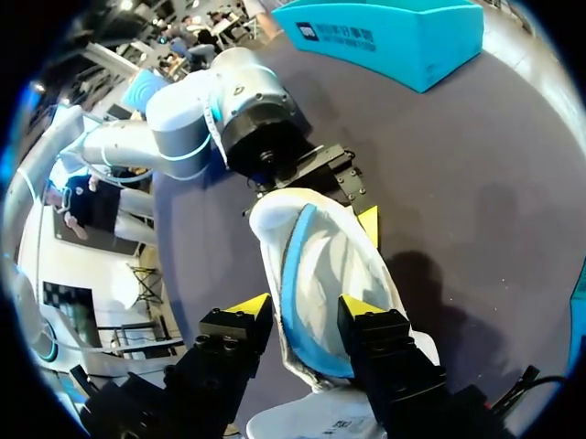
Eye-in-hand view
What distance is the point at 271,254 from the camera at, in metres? 0.147m.
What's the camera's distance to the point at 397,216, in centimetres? 19.3cm.
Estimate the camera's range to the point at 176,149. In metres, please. 0.227m.
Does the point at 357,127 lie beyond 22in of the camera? No.
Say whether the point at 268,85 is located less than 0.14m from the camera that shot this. No.
